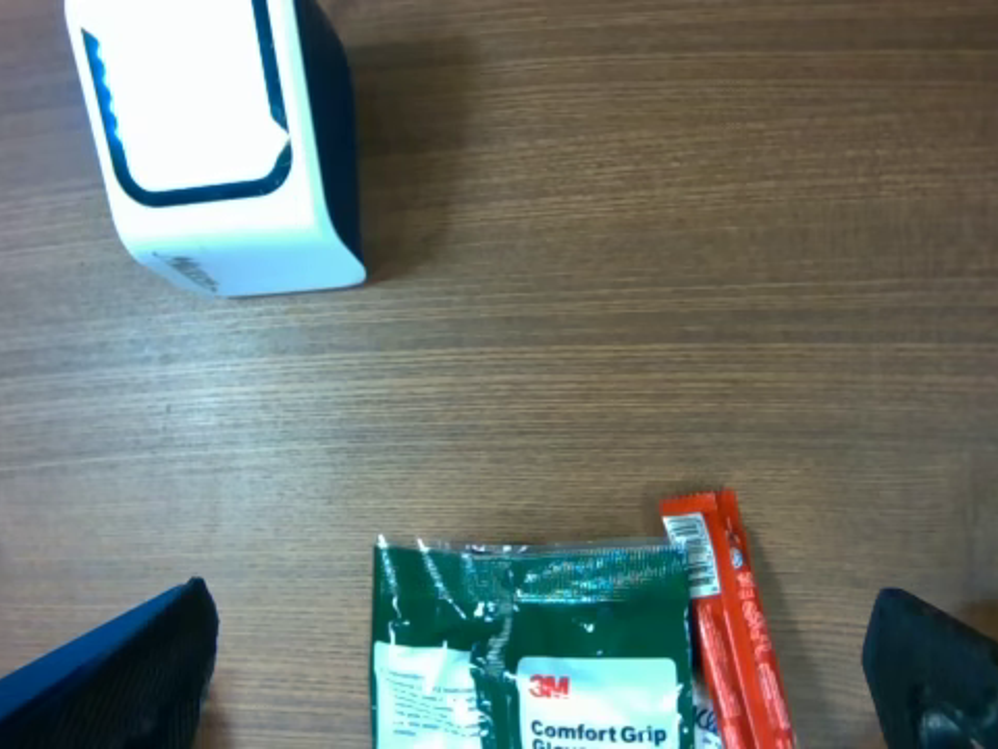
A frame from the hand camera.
Relative to my fingers, the thin red crinkled plastic packet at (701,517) is on my right.
Measured from the fingertips, the pack at (531,637) is 179mm away.
Moving straight along its axis, the tool tip reaches the level of the thin red crinkled plastic packet after 151mm.
